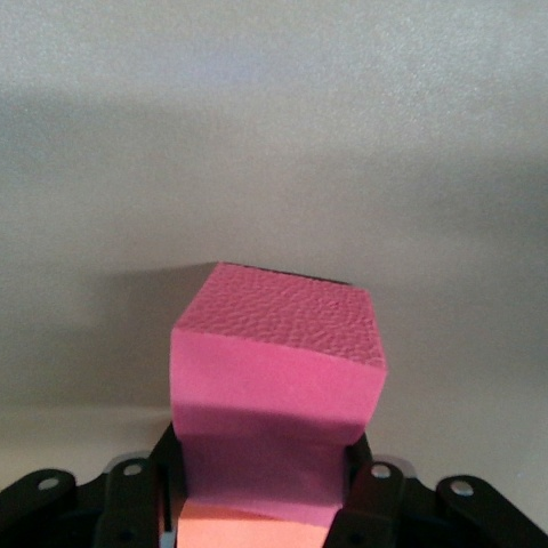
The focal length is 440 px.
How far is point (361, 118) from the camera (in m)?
0.158
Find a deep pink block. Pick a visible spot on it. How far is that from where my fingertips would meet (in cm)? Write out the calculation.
Where the fingertips would meet: at (268, 446), depth ≈ 16.4 cm
Deep pink block: at (277, 364), depth ≈ 12.0 cm
Ahead = object depth − fingertip depth = 12.0 − 16.4 = -4.4 cm
Right of the fingertips ≈ 0.5 cm
Down from the fingertips ≈ -3.9 cm
Distance = √(ahead² + right² + down²) = √((-4.4)² + 0.5² + (-3.9)²) = 5.9 cm
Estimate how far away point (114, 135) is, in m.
0.152
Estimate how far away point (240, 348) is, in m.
0.118
